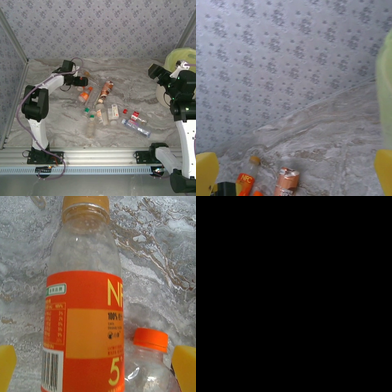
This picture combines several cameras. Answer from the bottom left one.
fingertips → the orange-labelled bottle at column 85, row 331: 0.6 inches
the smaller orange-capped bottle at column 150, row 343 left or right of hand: Right
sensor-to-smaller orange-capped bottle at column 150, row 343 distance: 5.5 inches
